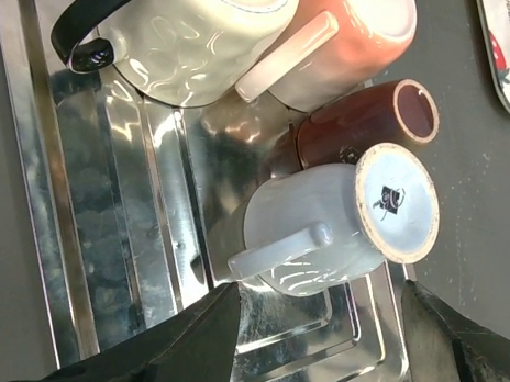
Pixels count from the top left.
[request] Which object has less sideways clearance from the picture's left border, the black handle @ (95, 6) or the cream mug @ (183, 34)?
[reply] The black handle.
[request] Would the black handle sit on the right once the photo is rotated through 180 degrees?
[reply] Yes.
